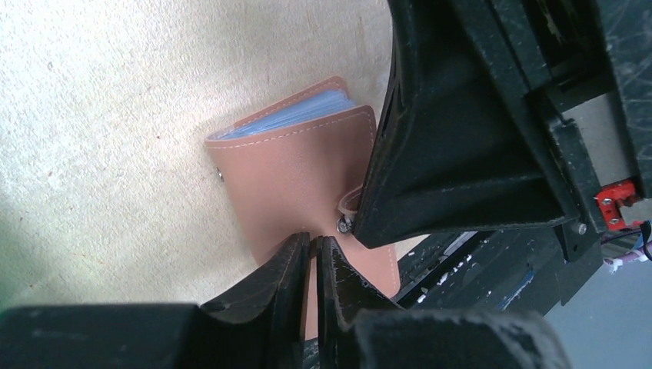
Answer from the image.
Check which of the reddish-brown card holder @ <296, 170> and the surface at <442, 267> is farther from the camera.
surface at <442, 267>
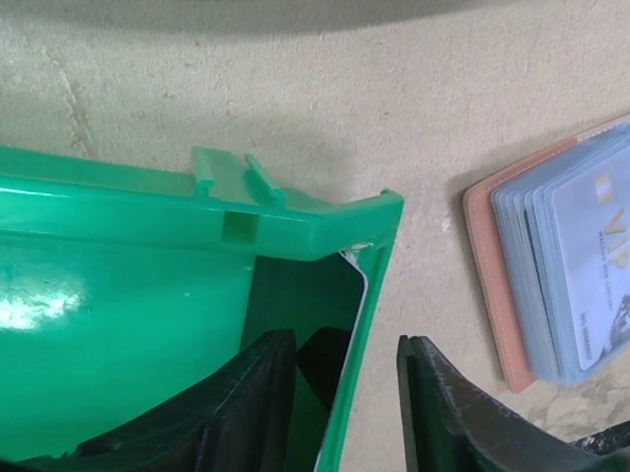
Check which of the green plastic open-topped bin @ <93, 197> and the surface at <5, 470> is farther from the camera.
green plastic open-topped bin @ <93, 197>
